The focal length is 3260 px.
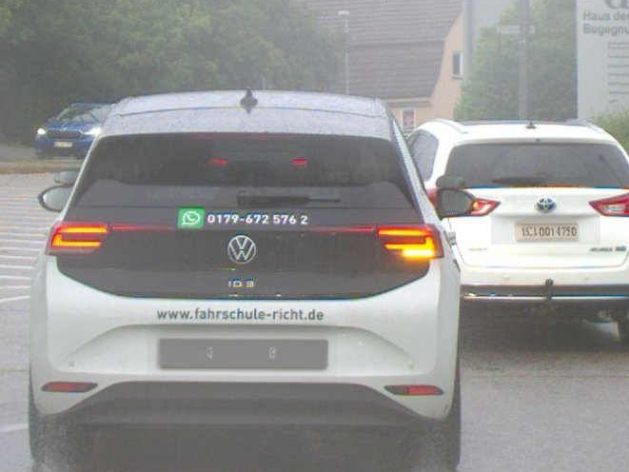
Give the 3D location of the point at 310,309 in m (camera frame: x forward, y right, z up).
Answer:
(12.40, -0.02, -0.28)

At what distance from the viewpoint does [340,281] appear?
12.4 metres

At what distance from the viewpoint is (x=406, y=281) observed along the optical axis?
40.7ft

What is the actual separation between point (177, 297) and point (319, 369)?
0.63 m

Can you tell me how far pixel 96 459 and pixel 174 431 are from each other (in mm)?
317

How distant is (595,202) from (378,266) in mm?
7693

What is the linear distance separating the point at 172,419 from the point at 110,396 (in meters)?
0.26

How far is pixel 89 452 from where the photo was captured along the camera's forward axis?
1256cm

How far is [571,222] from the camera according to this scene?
65.2ft

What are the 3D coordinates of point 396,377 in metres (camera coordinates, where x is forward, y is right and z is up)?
(12.42, 0.31, -0.53)

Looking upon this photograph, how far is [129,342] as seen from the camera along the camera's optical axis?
40.7 ft

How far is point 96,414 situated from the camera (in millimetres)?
12482

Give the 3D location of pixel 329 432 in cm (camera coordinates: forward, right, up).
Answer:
(1240, 6, -74)

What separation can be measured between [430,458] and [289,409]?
1.87 ft

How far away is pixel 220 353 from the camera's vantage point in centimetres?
1237

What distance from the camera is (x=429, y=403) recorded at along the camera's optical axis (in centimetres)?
1241

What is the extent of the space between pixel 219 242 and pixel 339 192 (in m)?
0.50

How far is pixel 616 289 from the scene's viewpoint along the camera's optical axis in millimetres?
19999
